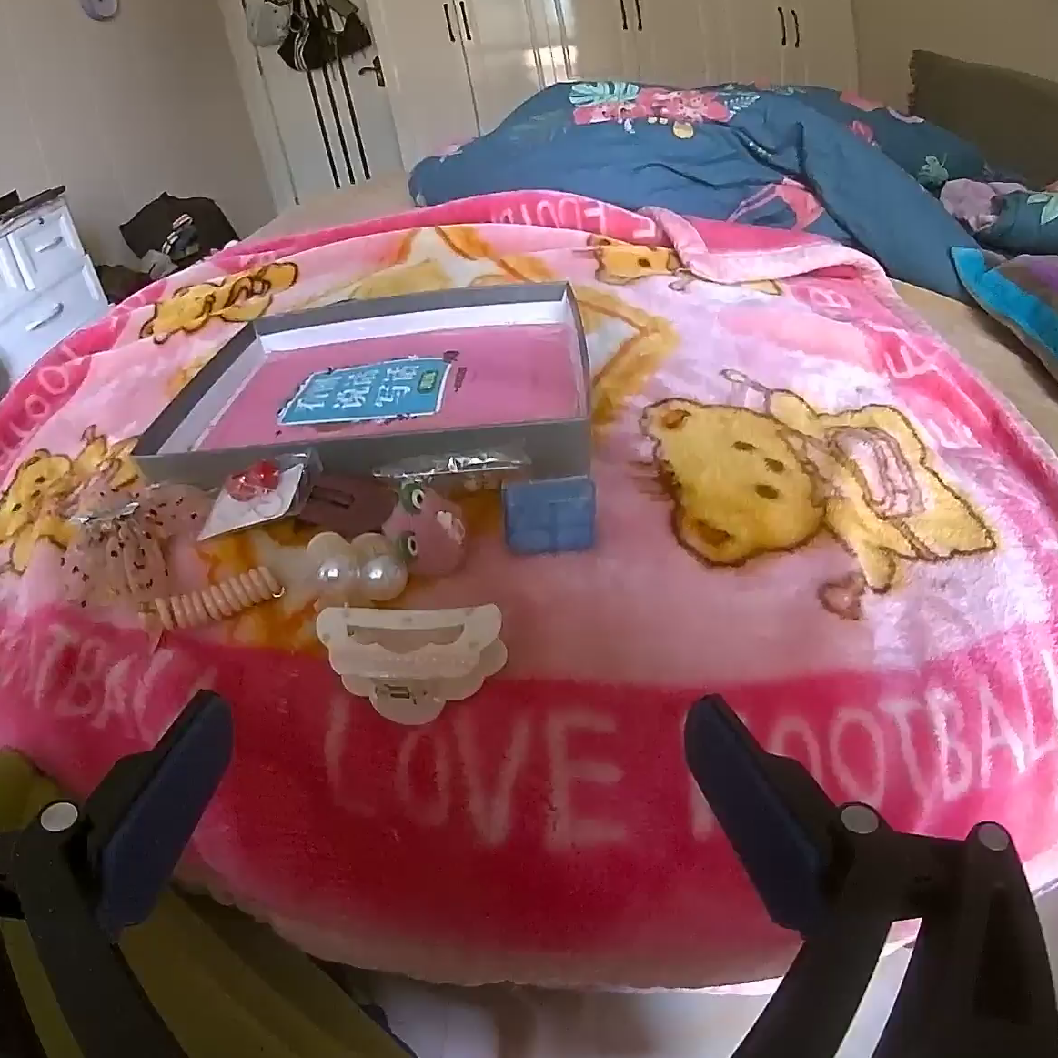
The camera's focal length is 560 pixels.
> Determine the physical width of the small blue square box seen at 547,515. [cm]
4.2
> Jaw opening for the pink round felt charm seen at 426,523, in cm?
3.8
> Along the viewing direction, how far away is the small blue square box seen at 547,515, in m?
0.256
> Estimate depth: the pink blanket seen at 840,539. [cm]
23.4
